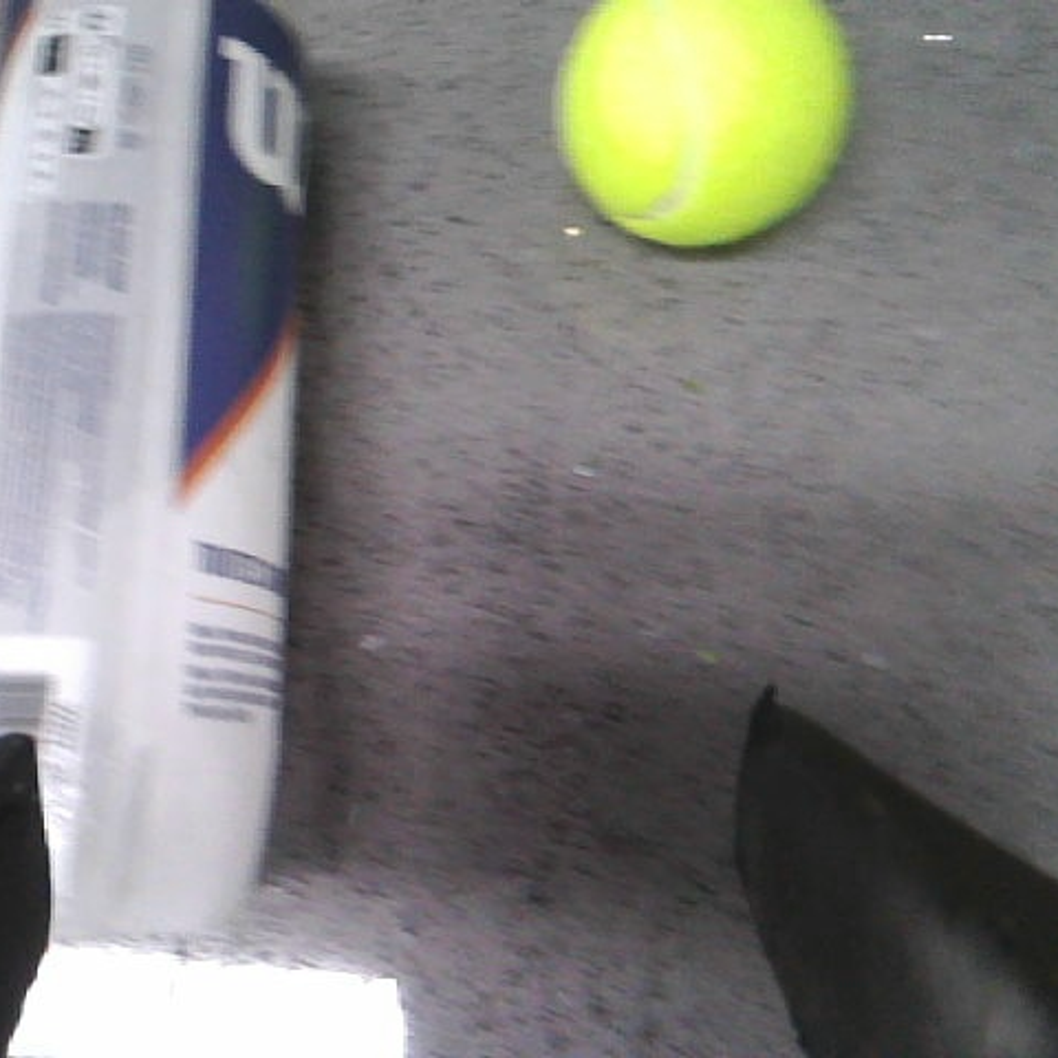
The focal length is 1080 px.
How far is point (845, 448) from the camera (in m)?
0.28
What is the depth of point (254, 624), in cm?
22.2
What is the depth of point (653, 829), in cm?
25.8
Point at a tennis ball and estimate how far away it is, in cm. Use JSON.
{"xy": [699, 109], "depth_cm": 24.6}
